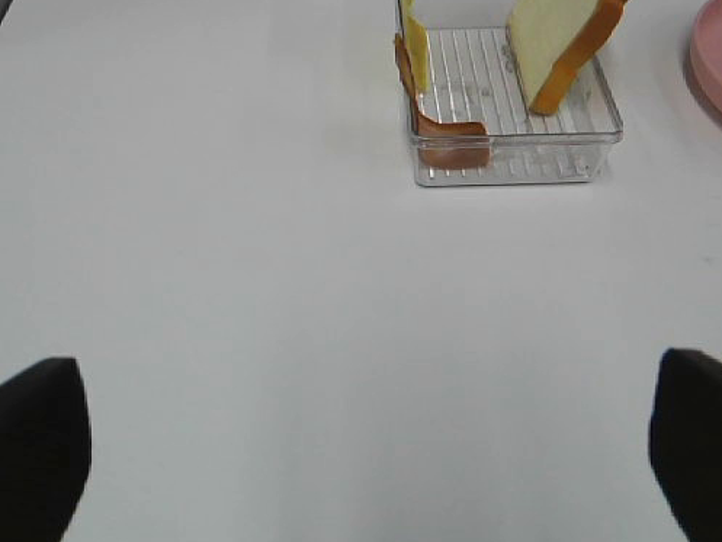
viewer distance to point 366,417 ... 0.38 m
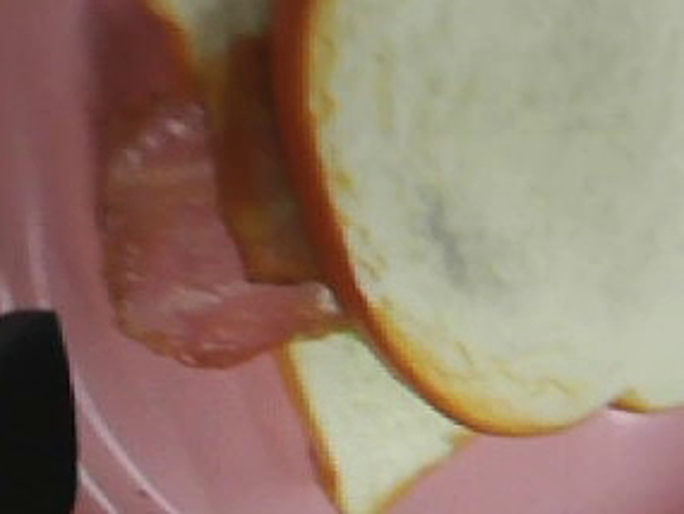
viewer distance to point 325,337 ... 0.22 m
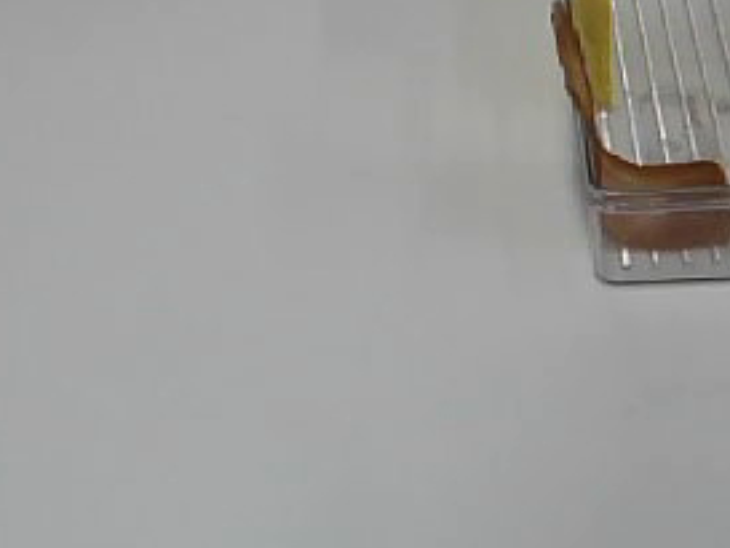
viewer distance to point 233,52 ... 0.58 m
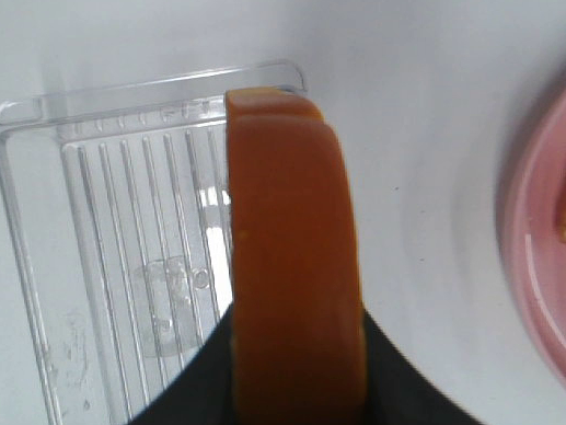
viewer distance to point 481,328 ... 0.29 m
